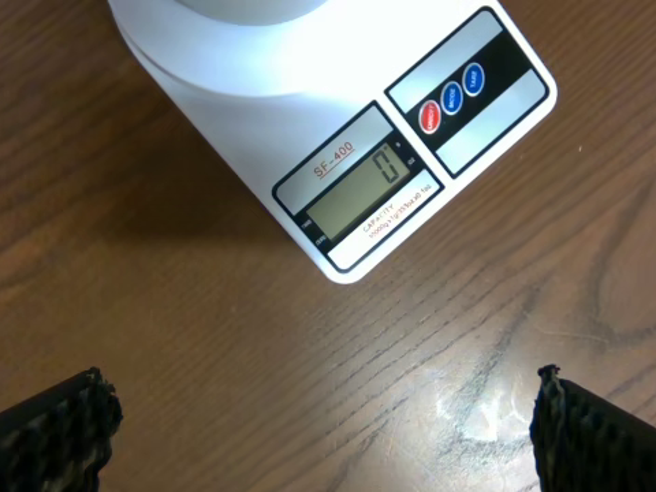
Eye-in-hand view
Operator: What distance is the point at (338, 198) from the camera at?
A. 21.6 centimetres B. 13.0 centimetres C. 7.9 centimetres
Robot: A. 21.6 centimetres
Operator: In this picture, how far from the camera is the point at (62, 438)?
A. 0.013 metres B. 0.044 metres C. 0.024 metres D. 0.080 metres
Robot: D. 0.080 metres
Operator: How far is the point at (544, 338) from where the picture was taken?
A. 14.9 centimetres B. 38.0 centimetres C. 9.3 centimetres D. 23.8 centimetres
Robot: D. 23.8 centimetres
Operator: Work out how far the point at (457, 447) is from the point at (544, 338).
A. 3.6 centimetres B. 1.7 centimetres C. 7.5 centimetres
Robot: C. 7.5 centimetres
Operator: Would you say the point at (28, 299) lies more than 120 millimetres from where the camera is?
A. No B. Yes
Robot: B. Yes
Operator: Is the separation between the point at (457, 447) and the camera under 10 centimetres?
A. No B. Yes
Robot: A. No
